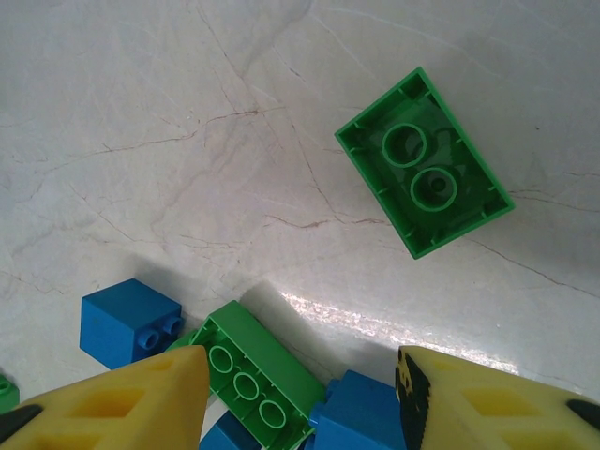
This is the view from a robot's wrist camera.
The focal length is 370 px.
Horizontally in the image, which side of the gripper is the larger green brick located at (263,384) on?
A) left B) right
A
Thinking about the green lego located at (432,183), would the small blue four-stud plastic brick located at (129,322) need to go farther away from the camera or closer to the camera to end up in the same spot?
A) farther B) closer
B
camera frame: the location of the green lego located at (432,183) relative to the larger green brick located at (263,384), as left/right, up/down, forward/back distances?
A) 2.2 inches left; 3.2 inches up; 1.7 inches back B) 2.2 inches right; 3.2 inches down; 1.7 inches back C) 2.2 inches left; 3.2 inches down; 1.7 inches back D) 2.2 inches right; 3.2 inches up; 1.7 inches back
D
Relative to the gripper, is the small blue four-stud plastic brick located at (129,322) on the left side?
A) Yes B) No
A
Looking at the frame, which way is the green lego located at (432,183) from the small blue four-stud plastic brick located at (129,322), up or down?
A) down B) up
B
